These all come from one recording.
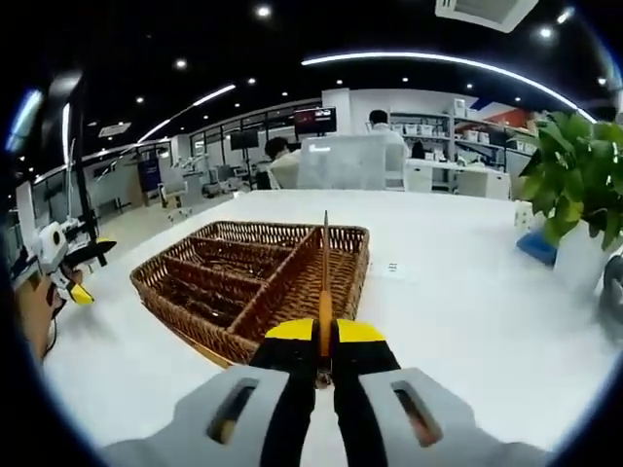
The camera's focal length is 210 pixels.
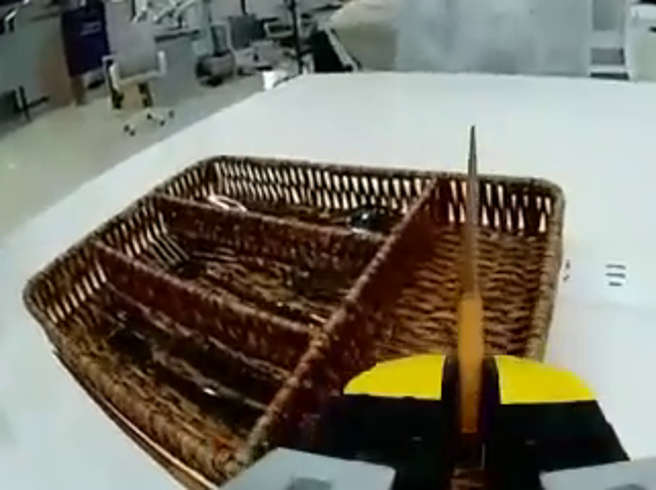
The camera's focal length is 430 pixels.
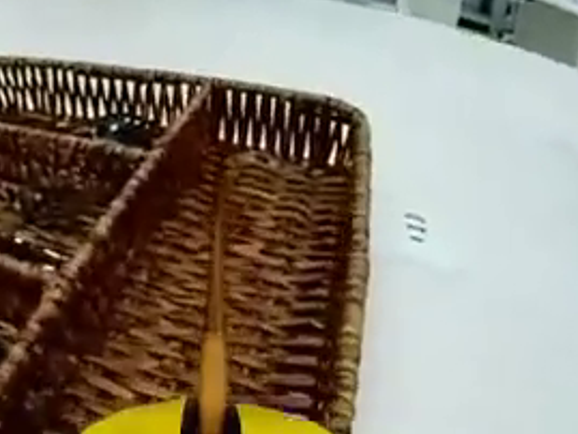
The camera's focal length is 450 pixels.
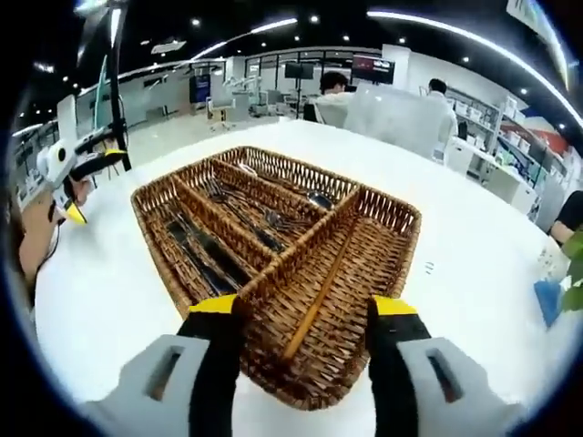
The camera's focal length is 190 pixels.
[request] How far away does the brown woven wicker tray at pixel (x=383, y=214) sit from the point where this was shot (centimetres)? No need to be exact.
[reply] about 26 cm
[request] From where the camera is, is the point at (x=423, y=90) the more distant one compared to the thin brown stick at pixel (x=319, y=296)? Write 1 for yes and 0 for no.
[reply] 1
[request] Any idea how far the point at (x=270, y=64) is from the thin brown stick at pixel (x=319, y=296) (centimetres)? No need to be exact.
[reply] about 640 cm
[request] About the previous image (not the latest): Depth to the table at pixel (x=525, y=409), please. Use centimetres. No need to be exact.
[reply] about 18 cm
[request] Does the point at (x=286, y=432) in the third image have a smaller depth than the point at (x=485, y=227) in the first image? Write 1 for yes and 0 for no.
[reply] 1
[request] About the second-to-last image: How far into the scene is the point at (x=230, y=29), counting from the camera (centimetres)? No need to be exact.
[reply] about 53 cm
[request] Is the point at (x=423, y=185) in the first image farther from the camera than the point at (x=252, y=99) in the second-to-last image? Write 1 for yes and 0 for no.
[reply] 1
